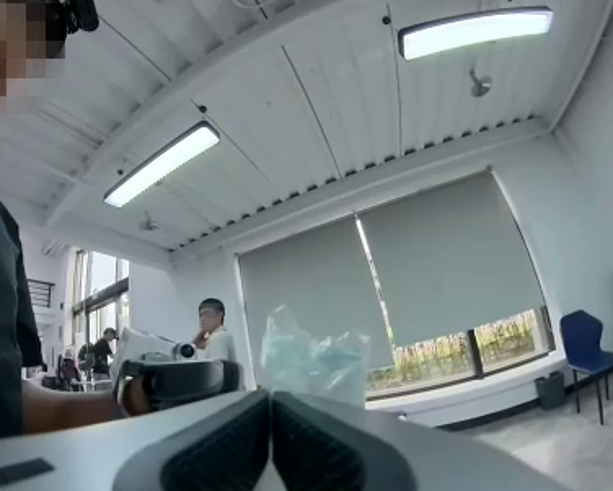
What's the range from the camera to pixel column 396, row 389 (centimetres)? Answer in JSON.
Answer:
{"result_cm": 237.0}
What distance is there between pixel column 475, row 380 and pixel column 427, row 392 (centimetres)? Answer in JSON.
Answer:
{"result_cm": 51.4}
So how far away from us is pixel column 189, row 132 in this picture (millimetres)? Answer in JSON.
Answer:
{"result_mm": 1434}
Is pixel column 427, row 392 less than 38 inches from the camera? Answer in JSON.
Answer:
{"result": false}
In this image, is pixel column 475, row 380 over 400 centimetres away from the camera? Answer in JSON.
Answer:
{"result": false}
